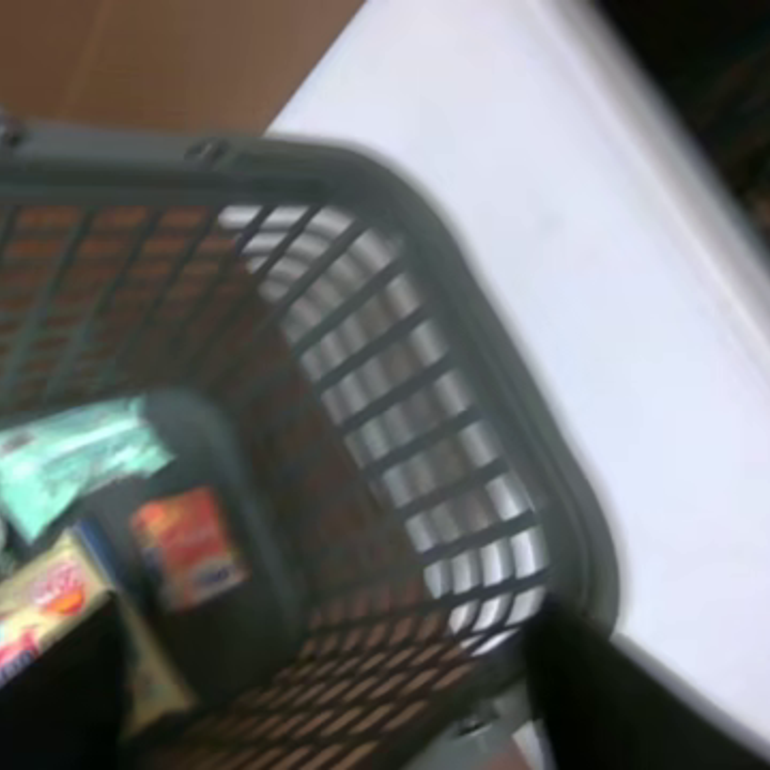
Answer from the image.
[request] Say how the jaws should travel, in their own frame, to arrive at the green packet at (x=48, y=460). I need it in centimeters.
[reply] Left: 18.0cm, down: 16.9cm, forward: 31.1cm.
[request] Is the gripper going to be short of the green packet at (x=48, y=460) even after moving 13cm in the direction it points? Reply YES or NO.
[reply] YES.
